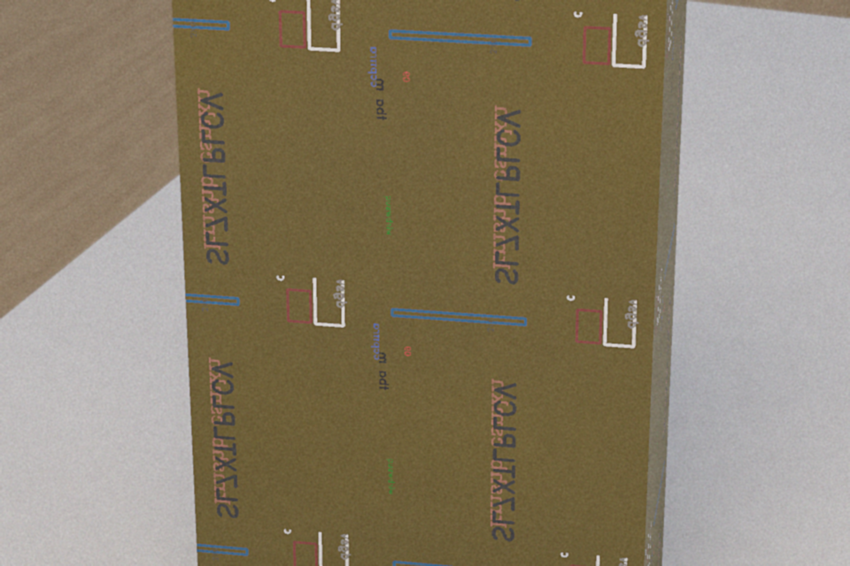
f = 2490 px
- nearer to lens (the spot at 163,98 / the spot at 265,312): the spot at 265,312
- distance from camera to the spot at 598,143: 481 mm
- camera-to-spot at 621,26 distance: 470 mm
- the spot at 654,294 vs the spot at 80,345 farther: the spot at 80,345
- straight-line distance the spot at 598,143 to the spot at 621,26: 24 mm
- Distance (the spot at 654,294, the spot at 195,79): 100 mm
